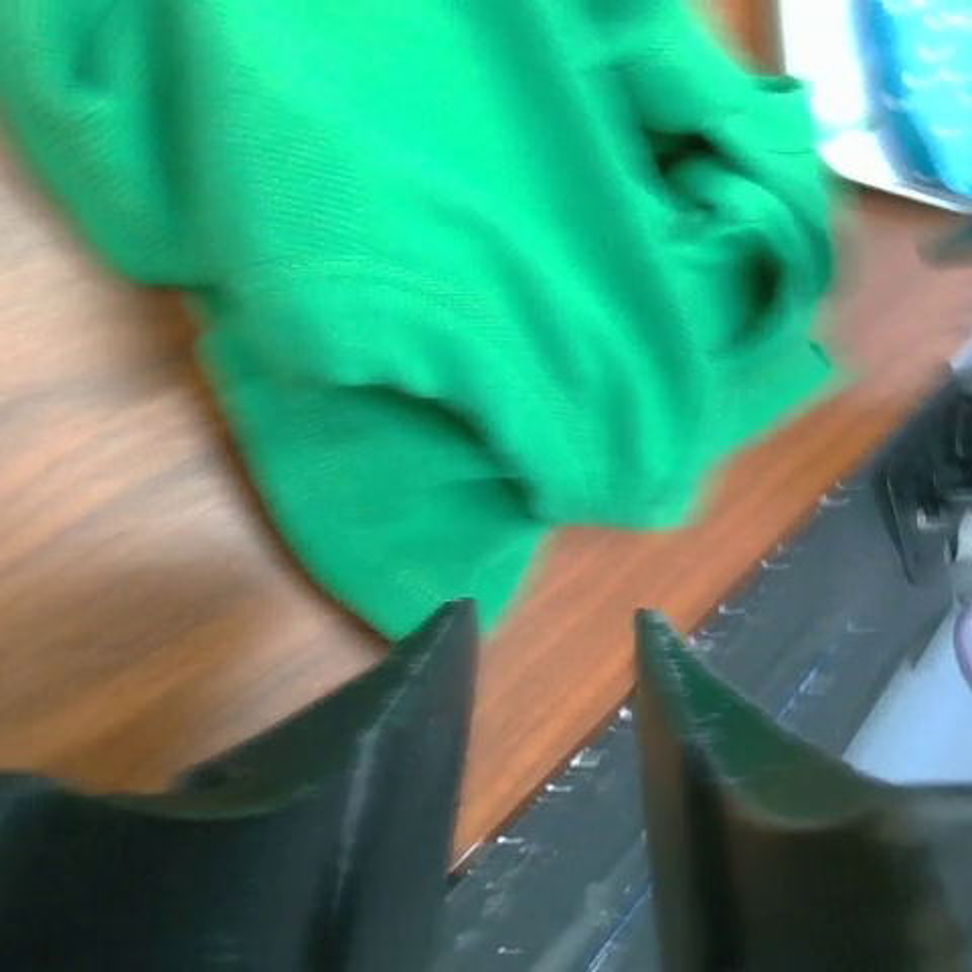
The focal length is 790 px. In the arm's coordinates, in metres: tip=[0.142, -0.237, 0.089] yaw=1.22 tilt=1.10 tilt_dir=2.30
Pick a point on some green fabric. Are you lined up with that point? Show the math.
Green fabric: at (499, 252)
Spot straight below the gripper: (384, 603)
Error right in the picture ≈ 0.003 m
Error up in the picture ≈ 0.078 m
Picture right, in the arm's axes = (cos(yaw), sin(yaw)) = (cos(1.22), sin(1.22)) = (0.344, 0.939)
Picture up, in the arm's axes = (-sin(yaw), cos(yaw)) = (-0.939, 0.344)
Move = error right × picture right + error up × picture up = 0.003 × (0.344, 0.939) + 0.078 × (-0.939, 0.344) = (-0.072, 0.030) m
New position = tip + move = (0.142, -0.237) + (-0.072, 0.030) = (0.070, -0.207) m
Distance to move = √((-0.072)² + 0.030²) = 0.078 m
Lined up (within 0.02 m)? 0.078 ≥ 0.02, so no
